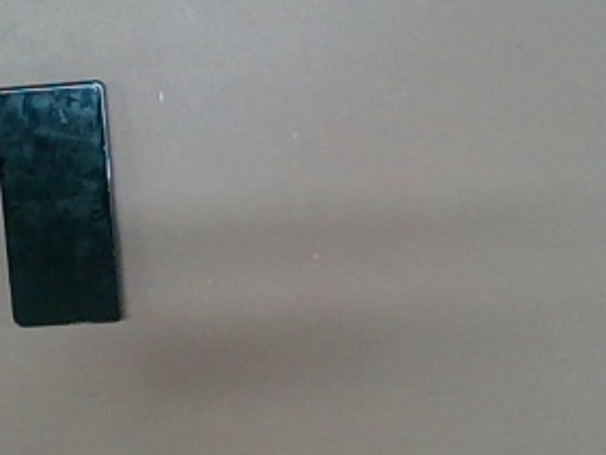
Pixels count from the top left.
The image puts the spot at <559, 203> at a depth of 56.7 cm.
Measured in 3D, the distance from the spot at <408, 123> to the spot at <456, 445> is 22.2 cm.
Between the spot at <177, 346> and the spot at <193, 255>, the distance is 6.3 cm.
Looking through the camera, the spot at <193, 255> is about 54.6 cm away.
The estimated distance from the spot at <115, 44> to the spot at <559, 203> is 30.6 cm.
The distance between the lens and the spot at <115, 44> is 51.7 cm.
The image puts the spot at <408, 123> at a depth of 54.7 cm.
